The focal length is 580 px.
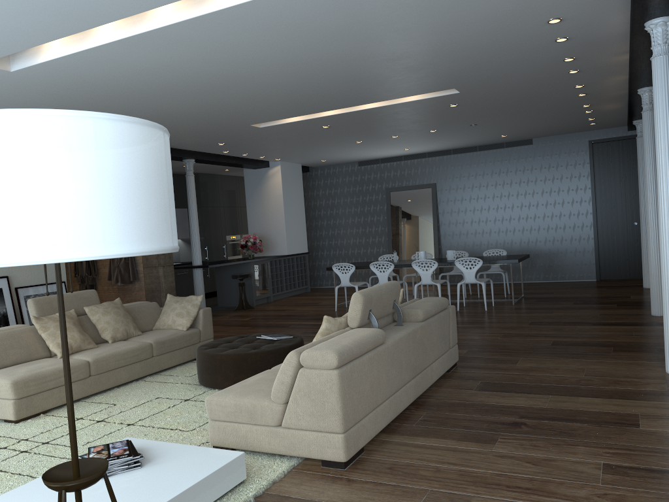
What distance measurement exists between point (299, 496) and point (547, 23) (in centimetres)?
419

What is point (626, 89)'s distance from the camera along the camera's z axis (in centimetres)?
780

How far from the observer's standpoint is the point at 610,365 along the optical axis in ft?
17.1

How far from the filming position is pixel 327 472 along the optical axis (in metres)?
3.34

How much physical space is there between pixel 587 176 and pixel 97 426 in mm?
10340

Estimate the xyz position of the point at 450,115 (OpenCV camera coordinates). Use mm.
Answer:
(1751, -2047, 8751)

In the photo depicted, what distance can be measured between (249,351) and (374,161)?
30.3ft

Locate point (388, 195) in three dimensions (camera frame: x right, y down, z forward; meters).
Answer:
(1.25, -1.30, 13.49)

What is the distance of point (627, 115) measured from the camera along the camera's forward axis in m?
9.98

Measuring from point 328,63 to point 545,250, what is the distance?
808 centimetres

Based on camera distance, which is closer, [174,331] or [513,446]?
[513,446]

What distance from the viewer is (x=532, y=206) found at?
477 inches

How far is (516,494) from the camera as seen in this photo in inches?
114

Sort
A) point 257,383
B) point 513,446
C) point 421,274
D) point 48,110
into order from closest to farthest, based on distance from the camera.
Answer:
point 48,110
point 513,446
point 257,383
point 421,274

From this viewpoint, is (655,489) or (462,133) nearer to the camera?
(655,489)

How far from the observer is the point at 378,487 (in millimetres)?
3095

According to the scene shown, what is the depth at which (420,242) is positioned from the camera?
13.1 metres

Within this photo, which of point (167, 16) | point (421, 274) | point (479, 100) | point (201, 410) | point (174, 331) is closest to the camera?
point (167, 16)

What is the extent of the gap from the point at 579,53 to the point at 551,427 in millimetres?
3927

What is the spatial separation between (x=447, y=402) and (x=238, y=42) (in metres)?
3.36

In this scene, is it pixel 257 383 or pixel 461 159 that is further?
pixel 461 159

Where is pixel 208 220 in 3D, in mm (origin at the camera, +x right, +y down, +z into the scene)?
(-3024, -730, 13930)

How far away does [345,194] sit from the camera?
1404 cm
